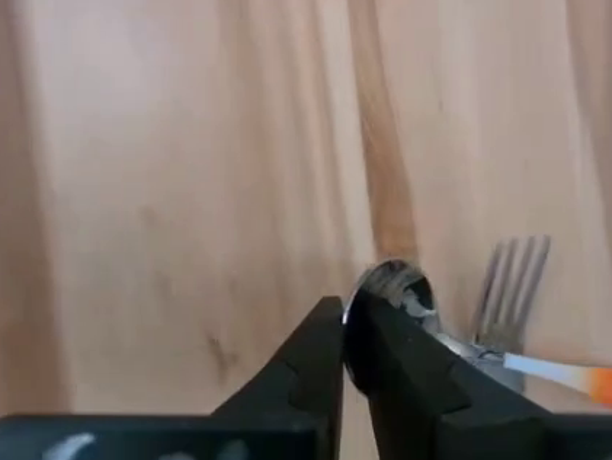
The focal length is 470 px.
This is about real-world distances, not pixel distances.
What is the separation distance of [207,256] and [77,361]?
4.3cm

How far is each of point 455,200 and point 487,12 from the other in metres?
0.073

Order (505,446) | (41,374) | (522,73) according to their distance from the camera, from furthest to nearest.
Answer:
(522,73) → (41,374) → (505,446)

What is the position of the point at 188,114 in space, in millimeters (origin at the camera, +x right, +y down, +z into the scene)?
(-33, -33, 135)

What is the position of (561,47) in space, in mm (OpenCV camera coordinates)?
(103, -74, 188)

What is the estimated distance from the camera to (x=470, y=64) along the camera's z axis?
0.561ft

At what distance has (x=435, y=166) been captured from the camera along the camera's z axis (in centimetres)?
16.4

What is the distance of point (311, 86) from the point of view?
0.148 m

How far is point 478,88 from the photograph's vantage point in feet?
0.564

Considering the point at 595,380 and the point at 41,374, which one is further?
the point at 595,380

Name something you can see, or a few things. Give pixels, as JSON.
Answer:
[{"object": "spoon", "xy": [397, 287]}]

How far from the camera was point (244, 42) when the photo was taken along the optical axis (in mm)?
141

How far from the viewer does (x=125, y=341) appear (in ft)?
0.413

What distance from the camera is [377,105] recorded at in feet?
0.514

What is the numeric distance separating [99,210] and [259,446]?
0.106m

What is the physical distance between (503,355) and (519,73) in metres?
0.107

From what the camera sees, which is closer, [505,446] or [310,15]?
[505,446]

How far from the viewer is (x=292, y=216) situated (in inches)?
5.69
